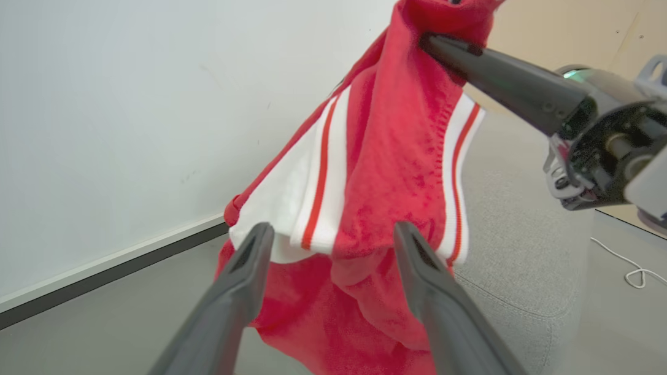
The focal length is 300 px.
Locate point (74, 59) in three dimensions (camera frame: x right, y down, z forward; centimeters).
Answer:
(-40.1, -20.0, 44.9)

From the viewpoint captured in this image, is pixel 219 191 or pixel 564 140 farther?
pixel 219 191

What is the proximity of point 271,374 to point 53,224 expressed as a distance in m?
0.485

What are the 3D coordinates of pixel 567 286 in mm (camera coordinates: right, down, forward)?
(314, 132, 390)

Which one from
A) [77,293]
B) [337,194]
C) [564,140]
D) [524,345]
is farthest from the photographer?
[77,293]

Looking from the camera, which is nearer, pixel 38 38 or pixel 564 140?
pixel 564 140

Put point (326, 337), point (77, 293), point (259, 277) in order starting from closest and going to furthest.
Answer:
point (259, 277)
point (326, 337)
point (77, 293)

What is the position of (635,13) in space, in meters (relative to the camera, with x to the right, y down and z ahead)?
(1.083, -0.627, 1.063)

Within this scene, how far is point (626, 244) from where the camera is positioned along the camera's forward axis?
45.86 inches

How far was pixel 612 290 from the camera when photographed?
0.918m

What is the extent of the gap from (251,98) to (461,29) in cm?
64.1

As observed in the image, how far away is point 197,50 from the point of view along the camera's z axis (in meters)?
0.587

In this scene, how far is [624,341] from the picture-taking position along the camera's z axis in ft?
2.442

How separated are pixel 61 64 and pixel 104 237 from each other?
33.3cm

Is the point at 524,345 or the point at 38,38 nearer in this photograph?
the point at 524,345

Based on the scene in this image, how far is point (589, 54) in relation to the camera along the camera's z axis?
118.1cm

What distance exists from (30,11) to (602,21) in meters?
1.650

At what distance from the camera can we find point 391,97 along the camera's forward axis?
0.138 m

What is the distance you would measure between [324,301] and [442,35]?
0.163 metres

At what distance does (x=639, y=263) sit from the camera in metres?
1.058

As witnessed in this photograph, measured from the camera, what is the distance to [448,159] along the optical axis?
14.8 cm

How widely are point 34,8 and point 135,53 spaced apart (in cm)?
13.9

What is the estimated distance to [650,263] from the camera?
106.7cm
